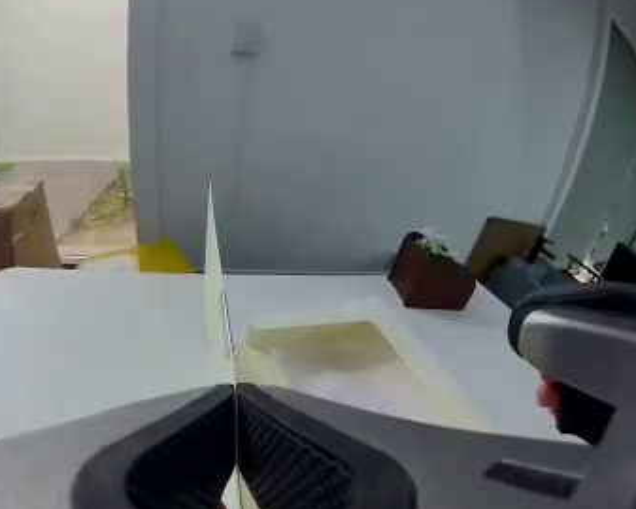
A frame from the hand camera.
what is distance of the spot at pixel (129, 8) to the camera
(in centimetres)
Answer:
54.2
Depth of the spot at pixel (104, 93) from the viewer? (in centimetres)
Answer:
86.1
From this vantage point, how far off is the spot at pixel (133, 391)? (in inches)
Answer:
11.3
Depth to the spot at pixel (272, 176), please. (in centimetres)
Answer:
100.2
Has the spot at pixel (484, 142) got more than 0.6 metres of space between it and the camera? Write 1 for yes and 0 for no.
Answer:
1
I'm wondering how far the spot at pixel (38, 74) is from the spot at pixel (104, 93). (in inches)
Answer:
13.1
